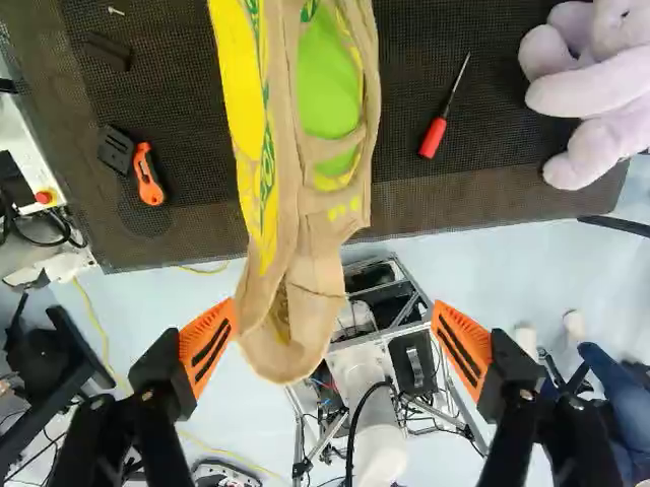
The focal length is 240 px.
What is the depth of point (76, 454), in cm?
8.0
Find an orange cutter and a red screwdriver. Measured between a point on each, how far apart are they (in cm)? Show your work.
Orange cutter: pixel (148, 176), depth ≈ 41.0 cm
Red screwdriver: pixel (435, 136), depth ≈ 41.0 cm
Difference across the image ≈ 49.2 cm
Depth difference = 41.0 - 41.0 = 0.0 cm
Straight-line distance = √(difference across the image² + depth difference²) = √(49.2² + 0.0²) = 49.2 cm
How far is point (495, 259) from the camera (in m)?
1.27
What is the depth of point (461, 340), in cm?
13.8
